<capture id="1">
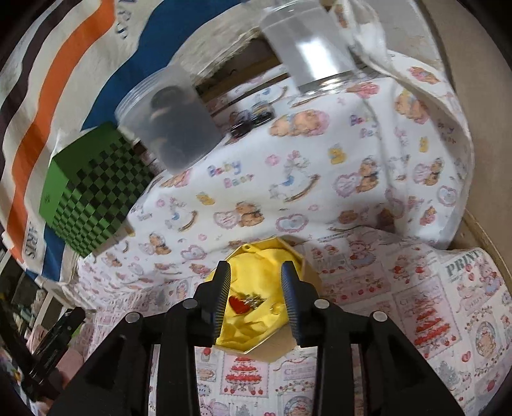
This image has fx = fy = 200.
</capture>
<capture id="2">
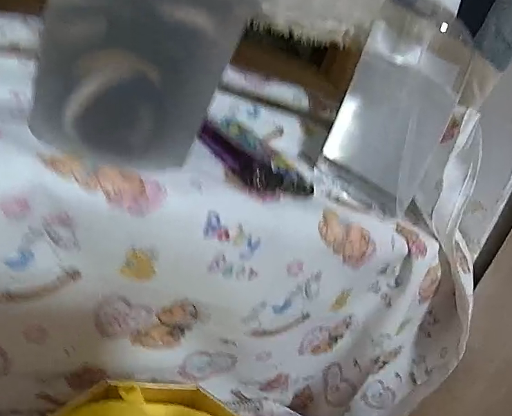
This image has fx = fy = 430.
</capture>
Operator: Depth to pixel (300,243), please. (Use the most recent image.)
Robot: roughly 20.7 cm
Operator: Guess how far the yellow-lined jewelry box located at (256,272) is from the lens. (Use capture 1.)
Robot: roughly 19.7 cm
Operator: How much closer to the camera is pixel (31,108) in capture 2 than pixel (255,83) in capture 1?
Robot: 5.0 cm
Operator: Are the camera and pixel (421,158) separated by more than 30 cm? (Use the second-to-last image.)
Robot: no
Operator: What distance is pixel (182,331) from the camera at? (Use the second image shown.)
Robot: roughly 20.7 cm
